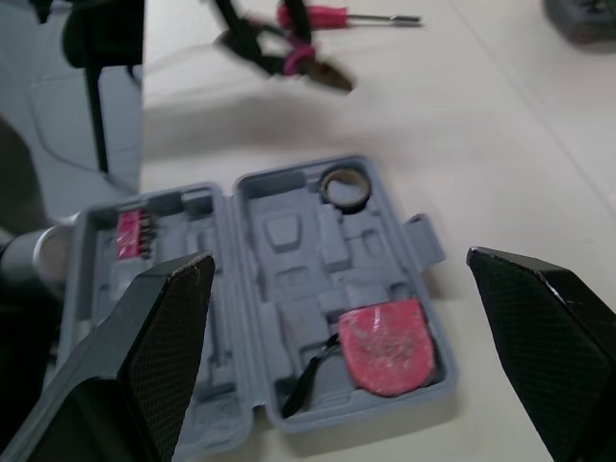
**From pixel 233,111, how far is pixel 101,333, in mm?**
Somewhere around 358 mm.

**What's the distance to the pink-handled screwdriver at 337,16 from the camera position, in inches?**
Around 17.8 in.

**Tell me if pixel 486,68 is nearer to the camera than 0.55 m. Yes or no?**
yes

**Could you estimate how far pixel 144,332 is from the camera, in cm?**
Maybe 6.2 cm.

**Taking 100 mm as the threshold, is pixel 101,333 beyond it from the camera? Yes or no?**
no

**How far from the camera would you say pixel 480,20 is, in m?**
Approximately 0.463 m.

